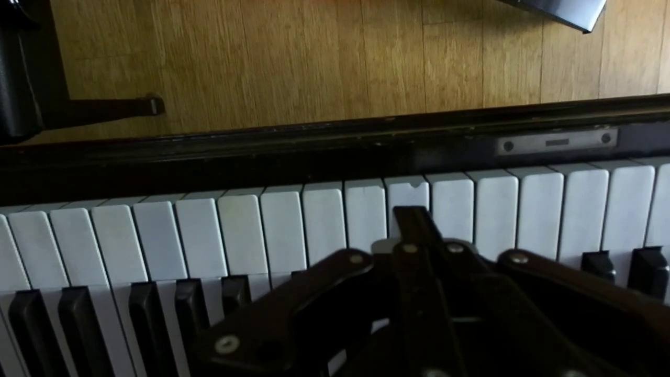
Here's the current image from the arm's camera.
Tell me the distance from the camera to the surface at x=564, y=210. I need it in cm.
20.9

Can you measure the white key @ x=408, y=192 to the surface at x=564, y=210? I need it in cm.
8.5

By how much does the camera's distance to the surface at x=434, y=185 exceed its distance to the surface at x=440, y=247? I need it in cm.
7.7

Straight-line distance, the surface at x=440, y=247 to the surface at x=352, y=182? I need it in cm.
9.9

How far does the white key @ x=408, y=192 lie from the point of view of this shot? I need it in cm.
20.7

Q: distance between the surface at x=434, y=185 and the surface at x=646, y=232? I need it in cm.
12.2

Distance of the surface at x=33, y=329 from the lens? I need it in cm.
22.4

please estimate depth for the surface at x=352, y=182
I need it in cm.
22.1

